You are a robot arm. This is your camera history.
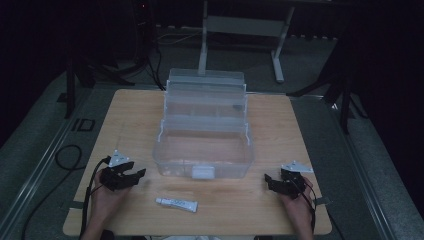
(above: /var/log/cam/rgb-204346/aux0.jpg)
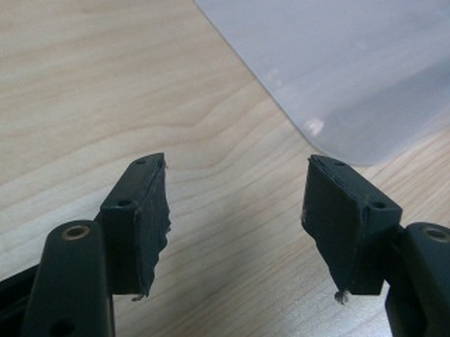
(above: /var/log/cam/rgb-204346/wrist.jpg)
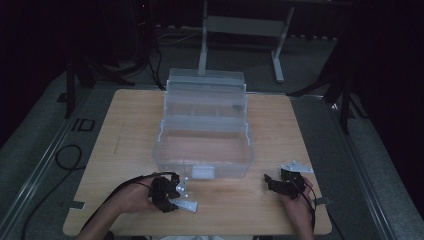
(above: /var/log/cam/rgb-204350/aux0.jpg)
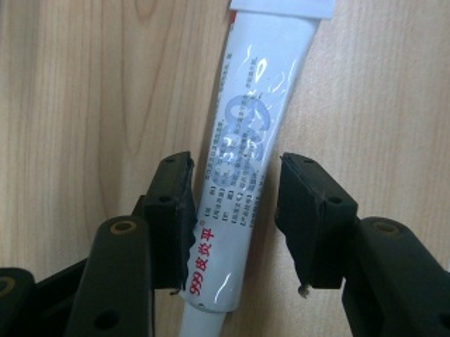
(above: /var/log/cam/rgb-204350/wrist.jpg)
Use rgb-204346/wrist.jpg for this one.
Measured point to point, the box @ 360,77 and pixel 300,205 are 0.09 m apart.
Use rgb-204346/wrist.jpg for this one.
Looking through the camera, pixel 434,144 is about 0.16 m away.
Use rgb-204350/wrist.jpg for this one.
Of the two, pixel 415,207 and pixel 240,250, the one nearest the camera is pixel 240,250.
